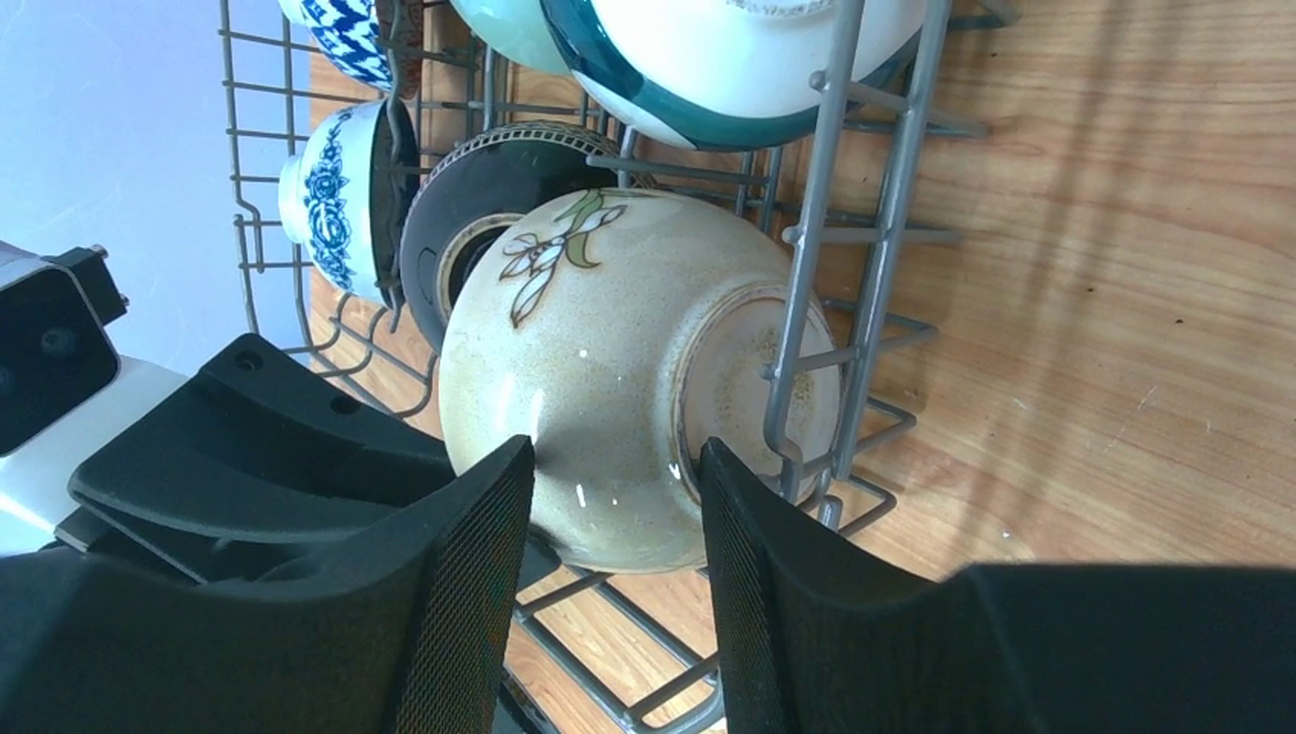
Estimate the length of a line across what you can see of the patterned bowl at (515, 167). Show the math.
Actual size ≈ 8.8 cm
Edge pixels: (404, 290), (577, 126)
Apparent size = √((577 - 404)² + (290 - 126)²) = 238 px
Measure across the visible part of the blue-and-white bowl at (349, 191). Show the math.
Actual size ≈ 9.2 cm
Edge pixels: (332, 281), (361, 104)
Apparent size = √((361 - 332)² + (281 - 104)²) = 179 px
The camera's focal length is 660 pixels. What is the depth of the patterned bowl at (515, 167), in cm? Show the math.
Distance = focal length · actual size / apparent size = 660 · 8.8 / 238 = 24.4 cm
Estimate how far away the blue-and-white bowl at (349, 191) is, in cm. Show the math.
Distance = focal length · actual size / apparent size = 660 · 9.2 / 179 = 33.9 cm
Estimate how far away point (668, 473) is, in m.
0.144
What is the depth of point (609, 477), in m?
0.146
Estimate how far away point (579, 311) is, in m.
0.150
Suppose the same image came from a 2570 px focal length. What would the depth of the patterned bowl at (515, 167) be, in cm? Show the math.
Distance = focal length · actual size / apparent size = 2570 · 8.8 / 238 = 95.0 cm
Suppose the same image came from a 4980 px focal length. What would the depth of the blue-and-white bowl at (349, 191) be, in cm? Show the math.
Distance = focal length · actual size / apparent size = 4980 · 9.2 / 179 = 256.0 cm
